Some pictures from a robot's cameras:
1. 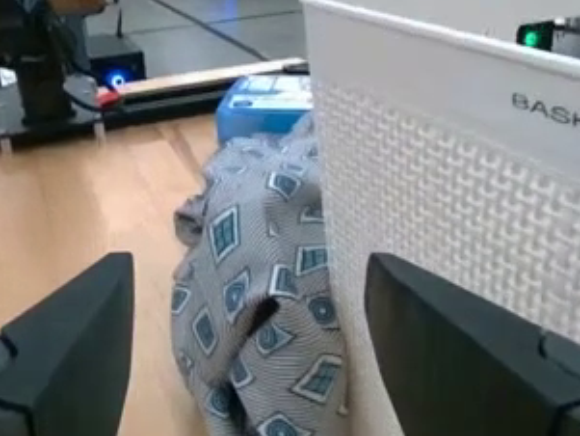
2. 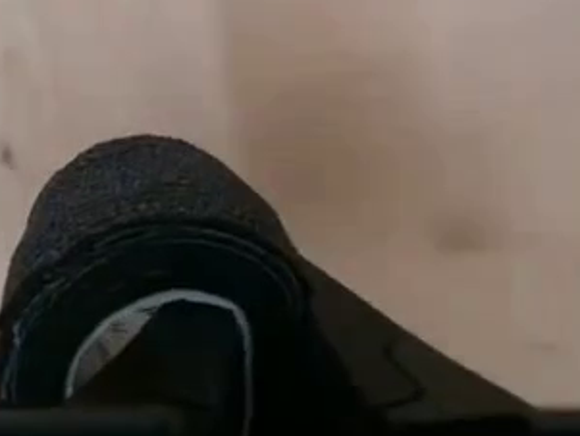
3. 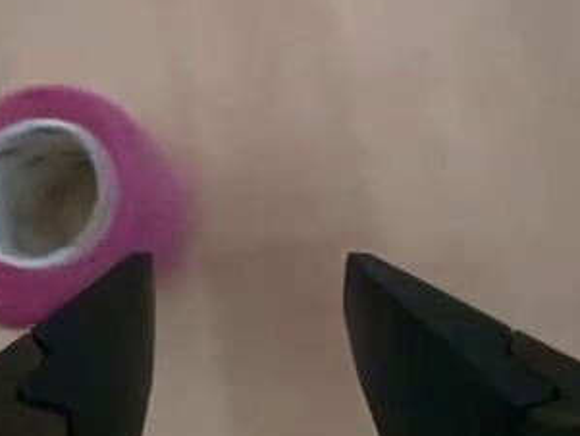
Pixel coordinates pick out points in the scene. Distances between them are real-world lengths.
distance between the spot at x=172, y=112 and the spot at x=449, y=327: 11.1 cm.
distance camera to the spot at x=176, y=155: 16.8 cm.
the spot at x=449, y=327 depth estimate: 8.0 cm.
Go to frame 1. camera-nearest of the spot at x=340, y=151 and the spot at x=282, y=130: The spot at x=340, y=151.
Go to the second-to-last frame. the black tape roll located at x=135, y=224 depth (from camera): 8.0 cm.
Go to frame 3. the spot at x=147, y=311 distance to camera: 9.0 cm.
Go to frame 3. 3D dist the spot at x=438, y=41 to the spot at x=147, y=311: 11.8 cm.
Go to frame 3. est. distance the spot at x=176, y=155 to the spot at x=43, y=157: 4.2 cm.
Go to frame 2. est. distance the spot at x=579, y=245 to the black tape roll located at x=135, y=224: 12.6 cm.
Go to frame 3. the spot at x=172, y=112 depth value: 16.9 cm.
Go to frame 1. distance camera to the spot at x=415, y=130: 17.3 cm.
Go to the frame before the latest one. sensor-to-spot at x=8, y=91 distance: 15.6 cm.
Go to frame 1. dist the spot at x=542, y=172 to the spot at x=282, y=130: 51.6 cm.
